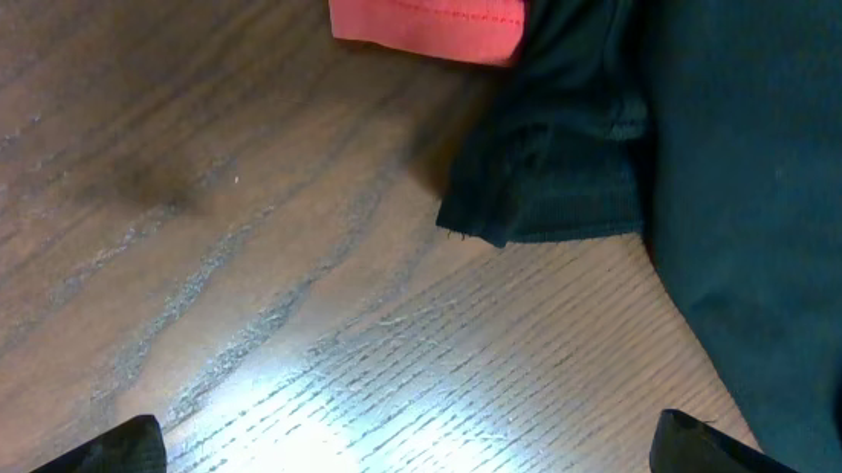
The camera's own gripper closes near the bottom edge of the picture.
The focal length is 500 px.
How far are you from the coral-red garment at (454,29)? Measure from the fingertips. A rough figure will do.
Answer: 11 cm
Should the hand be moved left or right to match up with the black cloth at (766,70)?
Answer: right
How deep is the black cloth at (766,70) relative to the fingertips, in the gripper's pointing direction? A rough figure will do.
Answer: 8 cm
